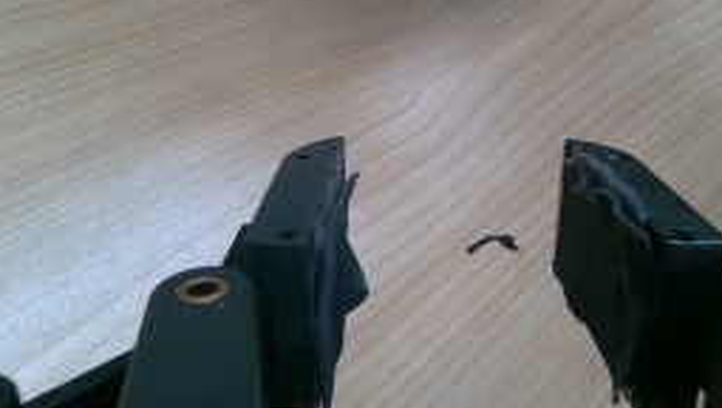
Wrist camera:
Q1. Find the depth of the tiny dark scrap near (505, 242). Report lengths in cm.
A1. 20.8 centimeters

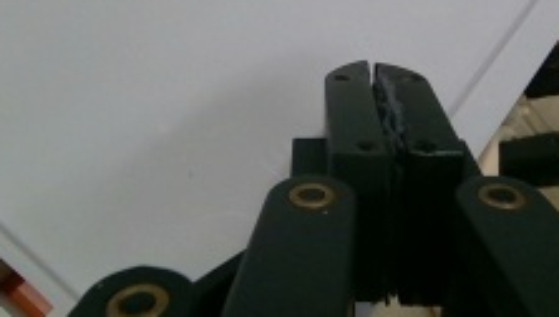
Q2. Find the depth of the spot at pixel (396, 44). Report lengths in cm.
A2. 11.8 centimeters

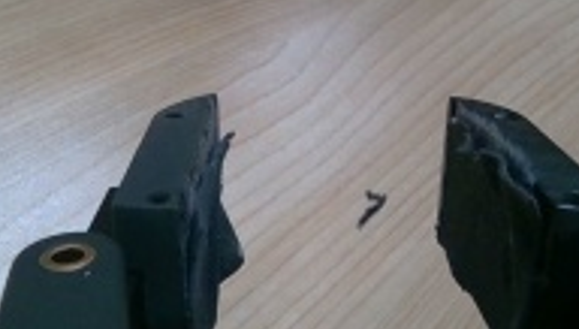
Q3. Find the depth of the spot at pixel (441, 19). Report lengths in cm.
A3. 26.5 centimeters

